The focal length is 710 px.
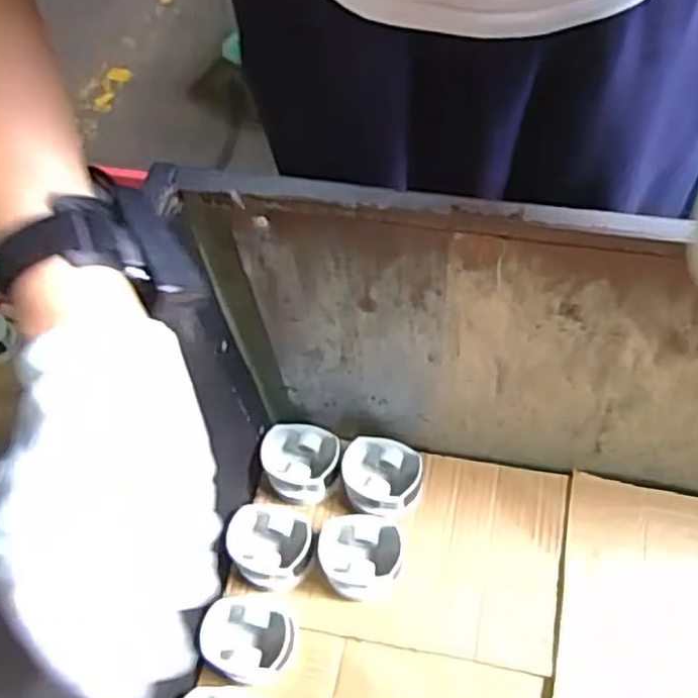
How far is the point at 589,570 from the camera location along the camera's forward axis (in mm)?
639

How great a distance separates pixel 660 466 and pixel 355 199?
0.406 metres

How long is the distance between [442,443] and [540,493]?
0.109 metres

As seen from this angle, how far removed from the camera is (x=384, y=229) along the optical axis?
0.467 m

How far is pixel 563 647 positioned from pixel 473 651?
0.261 feet

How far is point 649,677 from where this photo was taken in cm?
58.6

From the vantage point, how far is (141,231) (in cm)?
38.4

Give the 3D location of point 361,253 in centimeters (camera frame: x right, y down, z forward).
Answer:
(0.9, -6.4, 49.0)

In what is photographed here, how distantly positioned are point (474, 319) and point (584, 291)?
8.6 centimetres

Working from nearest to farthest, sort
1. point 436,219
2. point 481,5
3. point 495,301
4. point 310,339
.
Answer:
point 481,5, point 436,219, point 495,301, point 310,339

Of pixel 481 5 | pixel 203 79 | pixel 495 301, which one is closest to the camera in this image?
pixel 481 5

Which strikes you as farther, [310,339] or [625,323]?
[310,339]

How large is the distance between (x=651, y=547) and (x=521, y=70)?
0.448 metres

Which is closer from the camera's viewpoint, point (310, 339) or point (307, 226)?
point (307, 226)

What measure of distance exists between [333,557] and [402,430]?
142 millimetres

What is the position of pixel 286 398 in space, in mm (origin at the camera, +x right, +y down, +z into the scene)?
(-60, 50, 696)

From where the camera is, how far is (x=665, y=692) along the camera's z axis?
0.578 meters

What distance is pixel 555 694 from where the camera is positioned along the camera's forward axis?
586 mm

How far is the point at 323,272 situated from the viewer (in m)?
0.520

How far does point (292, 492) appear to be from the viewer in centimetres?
68.8

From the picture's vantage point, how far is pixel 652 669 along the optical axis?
0.589 metres

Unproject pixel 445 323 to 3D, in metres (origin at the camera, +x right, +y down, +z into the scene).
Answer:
(0.074, -0.018, 0.537)

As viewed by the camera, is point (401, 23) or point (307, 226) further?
point (307, 226)
